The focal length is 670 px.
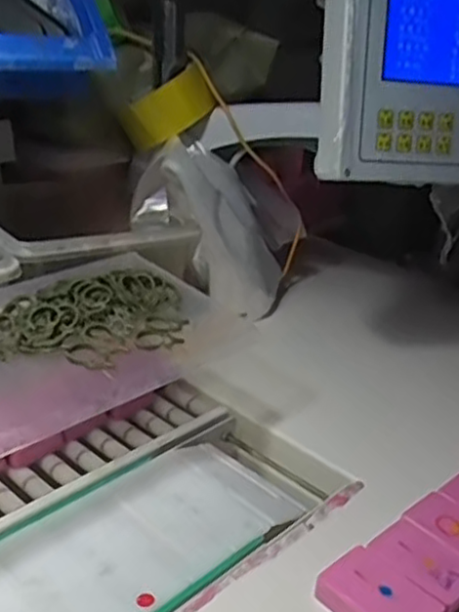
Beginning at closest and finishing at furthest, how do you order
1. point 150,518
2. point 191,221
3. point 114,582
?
1. point 114,582
2. point 150,518
3. point 191,221

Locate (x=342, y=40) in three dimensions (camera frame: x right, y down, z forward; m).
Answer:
(0.087, -0.199, 0.541)

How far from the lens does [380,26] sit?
1.752 ft

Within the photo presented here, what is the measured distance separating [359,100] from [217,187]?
0.701 feet

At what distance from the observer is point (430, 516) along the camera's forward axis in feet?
1.50

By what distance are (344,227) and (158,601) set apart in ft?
2.97

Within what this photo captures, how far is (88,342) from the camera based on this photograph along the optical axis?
18.91 inches

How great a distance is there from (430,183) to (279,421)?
0.24 m

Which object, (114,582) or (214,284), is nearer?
(114,582)

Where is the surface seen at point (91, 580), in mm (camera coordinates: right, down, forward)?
(-87, 171, 405)

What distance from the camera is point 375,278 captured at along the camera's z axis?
0.93 meters

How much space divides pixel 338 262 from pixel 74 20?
50.2 centimetres

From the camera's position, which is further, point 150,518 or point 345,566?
point 150,518

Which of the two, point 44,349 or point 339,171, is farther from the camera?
point 339,171

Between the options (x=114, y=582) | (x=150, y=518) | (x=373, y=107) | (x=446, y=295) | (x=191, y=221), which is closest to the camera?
(x=114, y=582)

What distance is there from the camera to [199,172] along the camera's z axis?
70.2cm

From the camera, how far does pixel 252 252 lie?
0.75 metres

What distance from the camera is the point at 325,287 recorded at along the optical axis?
91.4cm

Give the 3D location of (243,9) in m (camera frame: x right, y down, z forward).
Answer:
(0.026, -0.493, 1.218)

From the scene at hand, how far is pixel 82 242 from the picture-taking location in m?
0.61

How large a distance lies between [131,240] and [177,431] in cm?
19.0

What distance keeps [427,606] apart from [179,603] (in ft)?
0.50

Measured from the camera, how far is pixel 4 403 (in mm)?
417
